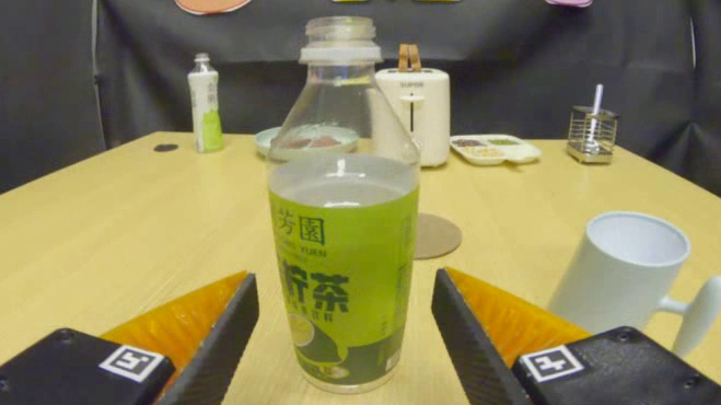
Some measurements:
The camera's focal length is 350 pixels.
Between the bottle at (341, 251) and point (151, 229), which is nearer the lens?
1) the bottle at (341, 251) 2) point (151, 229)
1
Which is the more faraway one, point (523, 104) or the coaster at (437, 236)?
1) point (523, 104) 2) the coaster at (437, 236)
1
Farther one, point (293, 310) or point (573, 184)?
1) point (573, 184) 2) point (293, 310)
1
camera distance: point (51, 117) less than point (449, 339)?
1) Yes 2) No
2
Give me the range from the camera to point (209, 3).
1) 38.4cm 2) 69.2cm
2
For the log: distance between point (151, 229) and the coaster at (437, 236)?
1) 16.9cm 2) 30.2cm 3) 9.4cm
2
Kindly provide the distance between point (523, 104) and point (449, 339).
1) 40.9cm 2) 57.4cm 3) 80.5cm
3
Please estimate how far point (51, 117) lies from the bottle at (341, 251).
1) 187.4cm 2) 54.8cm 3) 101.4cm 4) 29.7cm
3
